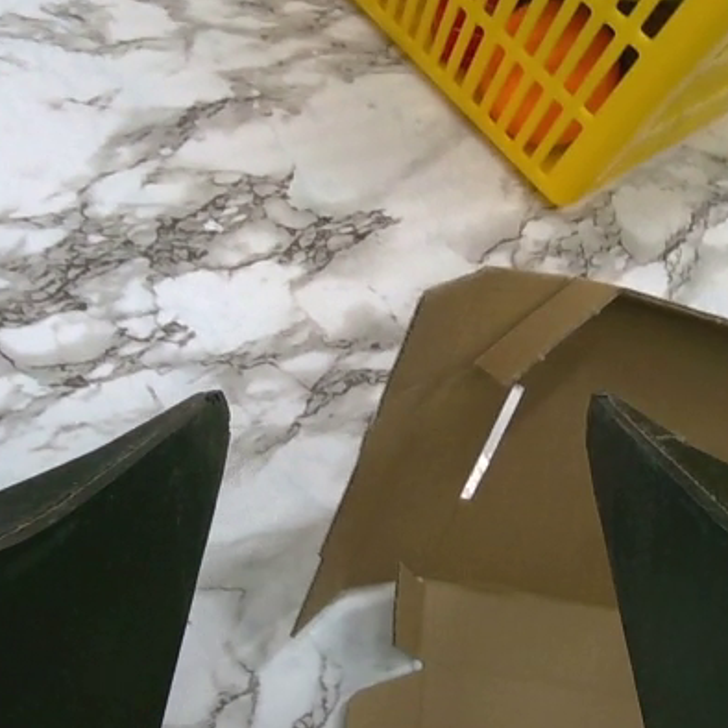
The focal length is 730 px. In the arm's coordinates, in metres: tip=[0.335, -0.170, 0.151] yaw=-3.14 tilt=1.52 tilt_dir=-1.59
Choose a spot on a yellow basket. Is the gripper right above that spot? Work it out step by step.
Yellow basket: at (592, 10)
Spot straight below the gripper: (286, 591)
Error right in the image ≈ 0.086 m
Error up in the image ≈ 0.227 m
Image right, in the arm's axes = (cos(yaw), sin(yaw)) = (cos(-3.14), sin(-3.14)) = (-1.000, -0.002)
Image up, in the arm's axes = (-sin(yaw), cos(yaw)) = (0.002, -1.000)
Move = error right × image right + error up × image up = 0.086 × (-1.000, -0.002) + 0.227 × (0.002, -1.000) = (-0.086, -0.227) m
Goal = tip + move = (0.335, -0.170) + (-0.086, -0.227) = (0.249, -0.397) m
Distance to move = √((-0.086)² + (-0.227)²) = 0.243 m
Lined up (within 0.02 m)? 0.243 ≥ 0.02, so no
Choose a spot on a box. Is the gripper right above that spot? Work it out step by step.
Box: at (507, 614)
Spot straight below the gripper: (286, 591)
Error right in the image ≈ 0.084 m
Error up in the image ≈ -0.001 m
Image right, in the arm's axes = (cos(yaw), sin(yaw)) = (cos(-3.14), sin(-3.14)) = (-1.000, -0.002)
Image up, in the arm's axes = (-sin(yaw), cos(yaw)) = (0.002, -1.000)
Move = error right × image right + error up × image up = 0.084 × (-1.000, -0.002) + (-0.001) × (0.002, -1.000) = (-0.084, 0.001) m
Goal = tip + move = (0.335, -0.170) + (-0.084, 0.001) = (0.251, -0.169) m
Distance to move = √((-0.084)² + 0.001²) = 0.084 m
Lined up (within 0.02 m)? 0.084 ≥ 0.02, so no
